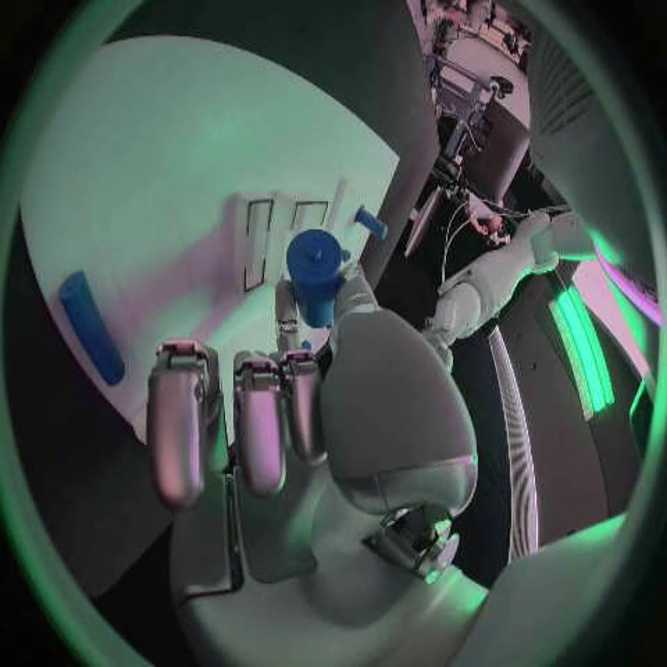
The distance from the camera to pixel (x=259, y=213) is 10 cm.
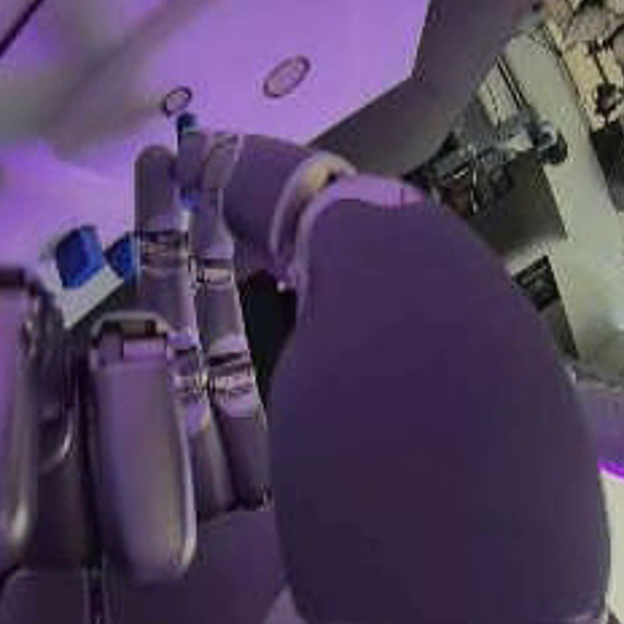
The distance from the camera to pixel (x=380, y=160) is 41 cm.
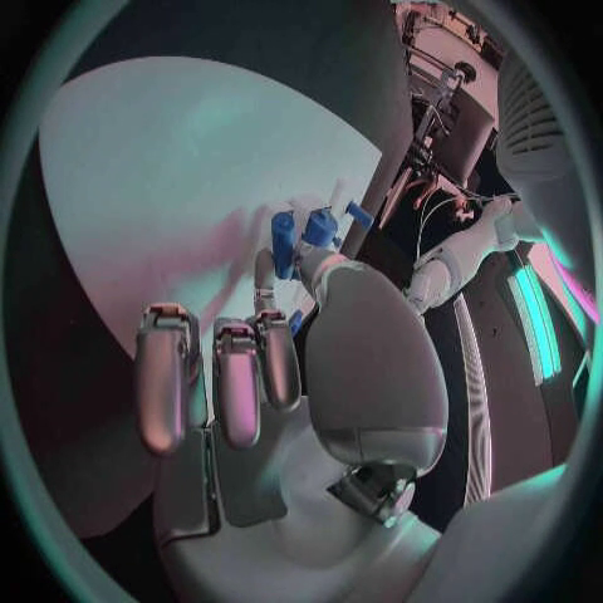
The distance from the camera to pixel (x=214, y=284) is 11 cm.
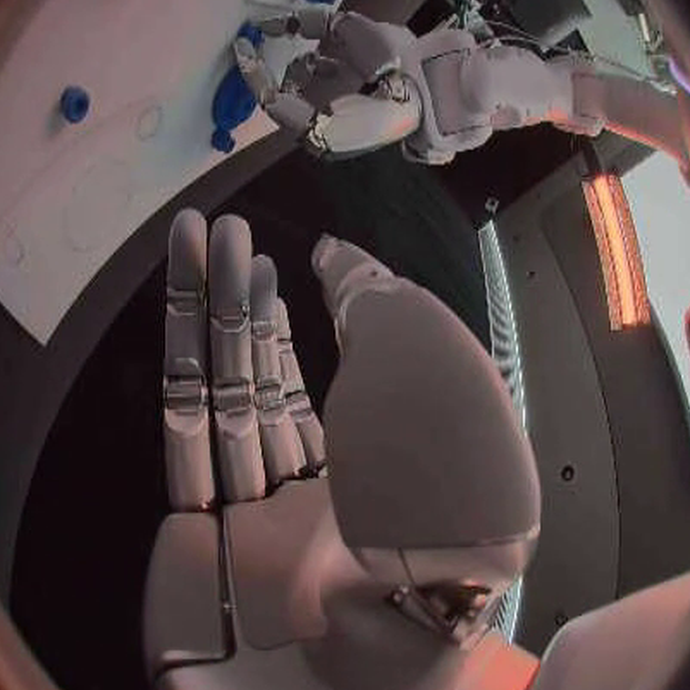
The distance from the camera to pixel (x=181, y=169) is 17 cm.
